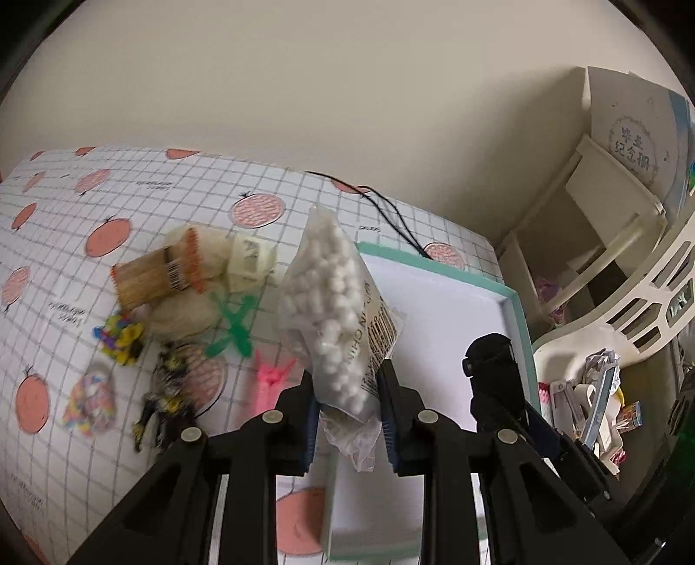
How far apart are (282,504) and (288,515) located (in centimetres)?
1.0

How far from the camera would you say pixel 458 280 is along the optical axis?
304 millimetres

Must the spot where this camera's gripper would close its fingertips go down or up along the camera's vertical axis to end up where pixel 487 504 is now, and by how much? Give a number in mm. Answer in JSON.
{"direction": "down", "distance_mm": 25}

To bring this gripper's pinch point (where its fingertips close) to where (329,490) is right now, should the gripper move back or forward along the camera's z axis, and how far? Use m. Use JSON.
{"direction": "forward", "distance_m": 0.032}

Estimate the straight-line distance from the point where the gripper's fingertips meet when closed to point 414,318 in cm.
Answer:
15.6

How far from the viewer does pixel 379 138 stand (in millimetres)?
362

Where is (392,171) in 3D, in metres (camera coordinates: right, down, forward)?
(0.074, -0.213, 0.409)

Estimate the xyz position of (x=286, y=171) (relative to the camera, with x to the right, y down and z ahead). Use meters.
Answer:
(-0.090, -0.183, 0.343)

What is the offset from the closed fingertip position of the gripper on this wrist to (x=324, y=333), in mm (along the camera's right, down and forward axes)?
(-9, -22, -35)

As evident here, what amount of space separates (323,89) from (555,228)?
503mm

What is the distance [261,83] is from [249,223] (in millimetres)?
238

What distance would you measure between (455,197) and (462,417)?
374 millimetres

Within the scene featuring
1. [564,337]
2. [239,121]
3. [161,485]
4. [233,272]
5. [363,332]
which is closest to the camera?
[161,485]

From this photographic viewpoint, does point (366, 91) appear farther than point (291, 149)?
No

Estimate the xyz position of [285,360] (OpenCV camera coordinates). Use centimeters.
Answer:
(-5.2, 5.1, 21.2)

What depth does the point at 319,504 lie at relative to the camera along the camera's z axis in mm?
157

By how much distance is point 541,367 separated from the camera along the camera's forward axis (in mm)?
300

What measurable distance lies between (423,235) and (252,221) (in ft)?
0.751

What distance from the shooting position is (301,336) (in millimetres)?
101

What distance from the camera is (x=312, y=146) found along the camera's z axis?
0.379m

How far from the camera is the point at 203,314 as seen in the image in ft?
0.601

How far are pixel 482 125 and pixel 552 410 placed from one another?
1.457ft

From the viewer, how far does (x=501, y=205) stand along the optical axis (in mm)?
426

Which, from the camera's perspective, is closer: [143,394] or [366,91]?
[143,394]

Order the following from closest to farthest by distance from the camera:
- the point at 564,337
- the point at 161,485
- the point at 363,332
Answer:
1. the point at 161,485
2. the point at 363,332
3. the point at 564,337

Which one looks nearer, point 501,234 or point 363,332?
point 363,332

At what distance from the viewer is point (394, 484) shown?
0.178m
